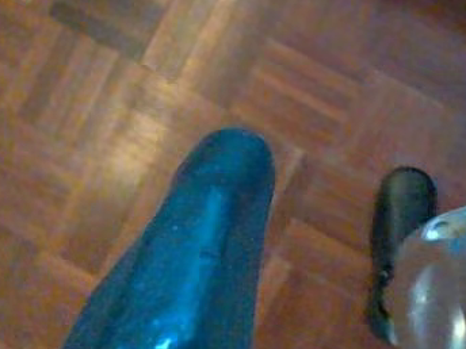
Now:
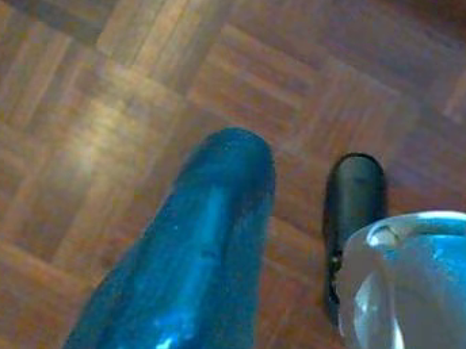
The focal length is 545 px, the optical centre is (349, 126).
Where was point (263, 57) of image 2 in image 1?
[307, 71]
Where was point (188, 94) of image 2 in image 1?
[232, 107]
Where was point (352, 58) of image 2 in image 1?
[396, 72]
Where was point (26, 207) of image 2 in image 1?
[73, 221]
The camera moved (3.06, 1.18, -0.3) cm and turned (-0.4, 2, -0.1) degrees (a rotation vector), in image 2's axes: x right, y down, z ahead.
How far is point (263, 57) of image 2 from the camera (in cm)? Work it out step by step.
Same point in image 1: (307, 71)
Lens distortion: small
With the camera's turn undone = (307, 71) rotated by (0.4, -2, 0.1) degrees = (288, 67)
Parallax in x = 288 - 263 = 25 px
Pixels from centre = 288 - 349 = -61 px
Depth = (focal length * move right - pixels from centre * move ahead) / parallax = (545 * 3.06 - (-61) * (-0.3)) / 25 = (1667.7 - 18.3) / 25 = 1649.4 / 25 = 66.0 cm
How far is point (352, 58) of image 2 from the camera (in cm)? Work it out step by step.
Same point in image 1: (396, 72)
Lens distortion: small
With the camera's turn undone = (396, 72) rotated by (0.4, -2, 0.1) degrees = (377, 68)
Parallax in x = 377 - 352 = 25 px
Pixels from centre = 377 - 349 = 28 px
Depth = (focal length * move right - pixels from centre * move ahead) / parallax = (545 * 3.06 - 28 * (-0.3)) / 25 = (1667.7 - (-8.4)) / 25 = 1676.1 / 25 = 67.0 cm
